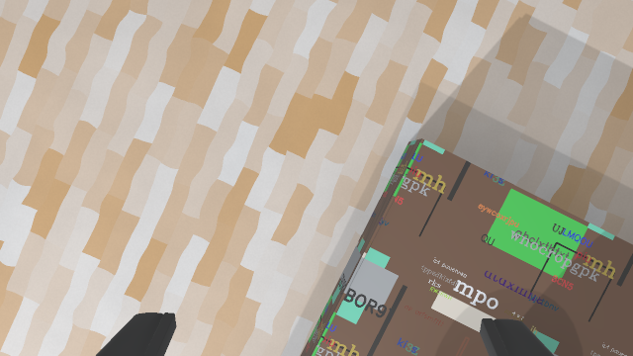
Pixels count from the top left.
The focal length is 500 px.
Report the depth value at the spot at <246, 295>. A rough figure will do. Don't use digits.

Twenty-two centimetres.

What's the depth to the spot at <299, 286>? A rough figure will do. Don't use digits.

Twenty-two centimetres.

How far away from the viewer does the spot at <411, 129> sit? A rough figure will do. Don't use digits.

Twenty-two centimetres.

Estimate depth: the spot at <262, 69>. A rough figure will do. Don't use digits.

Twenty-two centimetres.

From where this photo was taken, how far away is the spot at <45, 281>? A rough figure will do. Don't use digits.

Twenty-two centimetres.

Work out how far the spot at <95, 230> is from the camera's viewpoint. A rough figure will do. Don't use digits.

Twenty-two centimetres.

